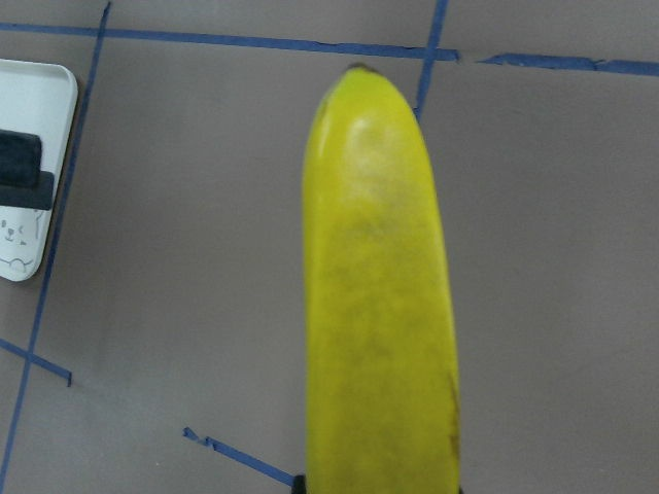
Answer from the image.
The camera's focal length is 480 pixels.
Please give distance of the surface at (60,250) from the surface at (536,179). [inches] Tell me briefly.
20.7 inches
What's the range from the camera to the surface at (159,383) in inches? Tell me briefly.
Approximately 19.6 inches.
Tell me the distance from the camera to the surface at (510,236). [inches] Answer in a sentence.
I'd estimate 14.8 inches.
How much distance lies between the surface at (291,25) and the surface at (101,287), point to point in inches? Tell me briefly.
Just about 13.8 inches.
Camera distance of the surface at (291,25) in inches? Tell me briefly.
18.3 inches or so.
